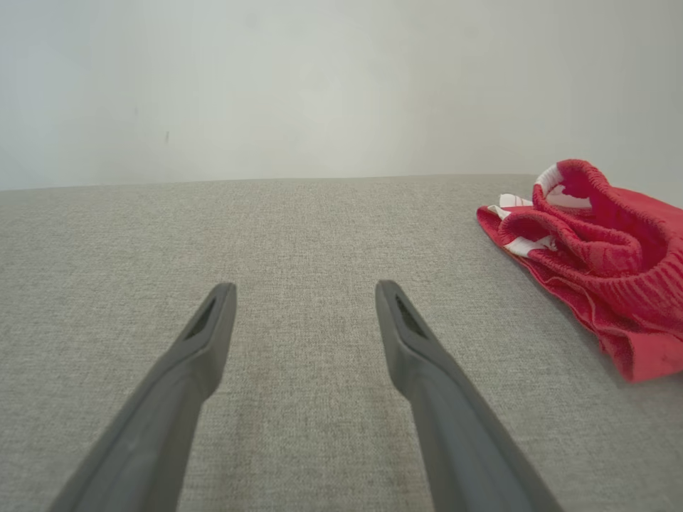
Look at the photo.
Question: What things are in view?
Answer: Red and white fabric item, grey surface, pale wall, two gripper fingers

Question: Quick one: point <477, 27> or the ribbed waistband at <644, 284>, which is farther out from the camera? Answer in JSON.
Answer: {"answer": "point <477, 27>"}

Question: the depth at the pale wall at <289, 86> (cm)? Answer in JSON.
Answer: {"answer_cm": 46}

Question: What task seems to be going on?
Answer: The gripper may be about to pick up or fold a piece of cloth, though it isn't touching it yet.

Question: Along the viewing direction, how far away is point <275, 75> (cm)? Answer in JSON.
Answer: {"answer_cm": 45}

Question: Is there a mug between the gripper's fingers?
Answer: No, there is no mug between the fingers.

